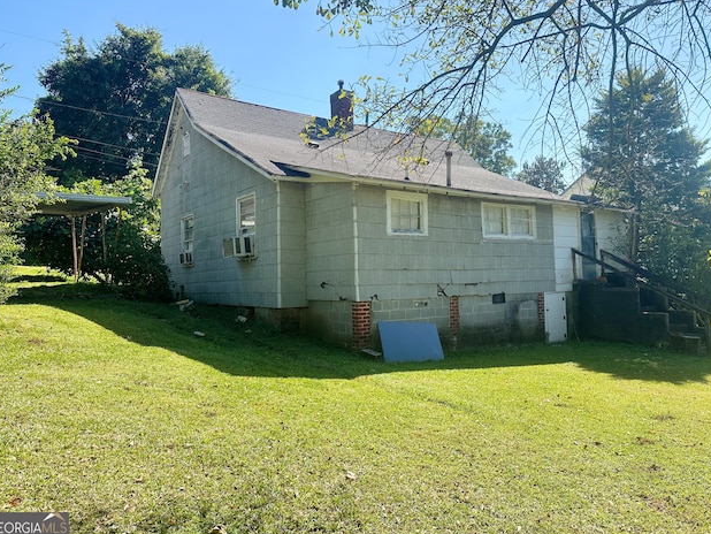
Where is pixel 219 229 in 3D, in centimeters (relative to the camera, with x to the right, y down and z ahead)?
(-375, -103, 1276)

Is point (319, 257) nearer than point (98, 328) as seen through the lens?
No

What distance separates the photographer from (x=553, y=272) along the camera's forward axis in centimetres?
1313

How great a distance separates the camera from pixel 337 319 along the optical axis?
981 cm

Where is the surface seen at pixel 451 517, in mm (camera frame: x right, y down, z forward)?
(644, 1677, 3131)

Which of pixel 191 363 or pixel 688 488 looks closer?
pixel 688 488

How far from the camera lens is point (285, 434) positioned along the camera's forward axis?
172 inches

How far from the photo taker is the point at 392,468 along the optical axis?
381cm

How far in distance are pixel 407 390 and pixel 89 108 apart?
95.8ft

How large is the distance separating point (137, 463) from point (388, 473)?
1.93 m

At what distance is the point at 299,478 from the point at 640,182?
161 inches

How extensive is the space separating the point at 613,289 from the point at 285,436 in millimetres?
11523

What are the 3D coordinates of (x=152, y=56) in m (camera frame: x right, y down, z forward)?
(-13.08, -13.52, 29.82)

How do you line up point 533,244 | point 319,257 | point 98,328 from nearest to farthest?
point 98,328
point 319,257
point 533,244

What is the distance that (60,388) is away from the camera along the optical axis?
16.5 feet

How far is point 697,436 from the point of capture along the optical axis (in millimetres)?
5043

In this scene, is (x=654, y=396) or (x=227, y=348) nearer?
(x=654, y=396)

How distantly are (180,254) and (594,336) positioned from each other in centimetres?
1270

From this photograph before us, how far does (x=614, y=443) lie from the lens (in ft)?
15.5

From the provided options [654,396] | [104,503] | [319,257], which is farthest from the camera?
[319,257]

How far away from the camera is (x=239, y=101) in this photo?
15022 millimetres

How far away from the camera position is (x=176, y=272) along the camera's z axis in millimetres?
15260

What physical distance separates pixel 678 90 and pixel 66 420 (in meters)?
6.17
